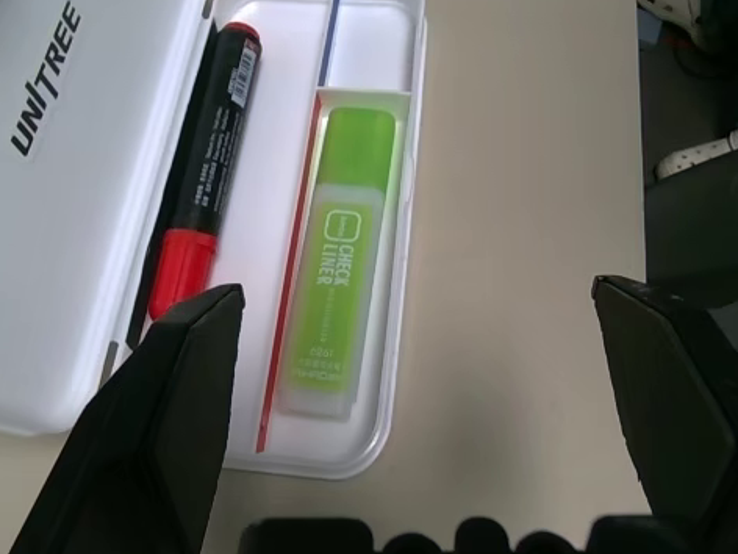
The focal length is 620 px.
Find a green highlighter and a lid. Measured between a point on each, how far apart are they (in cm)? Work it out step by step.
Green highlighter: pixel (329, 315), depth ≈ 19.7 cm
Lid: pixel (357, 158), depth ≈ 22.1 cm
Difference in the image plane ≈ 5.5 cm
Depth difference = 22.1 - 19.7 = 2.4 cm
Distance = √(difference in the image plane² + depth difference²) = √(5.5² + 2.4²) = 6.0 cm
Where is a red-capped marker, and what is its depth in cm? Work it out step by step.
Position in the image: (182, 269)
Opposite edges: (188, 168), (230, 180)
Size in pixels = √((230 - 188)² + (180 - 168)²) = 44 px
Actual size ≈ 1.5 cm
Depth = focal length · actual size / size in pixels = 620 · 1.5 / 44 = 21.1 cm
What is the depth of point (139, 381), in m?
0.089
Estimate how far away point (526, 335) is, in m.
0.207
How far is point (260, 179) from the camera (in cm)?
22.9
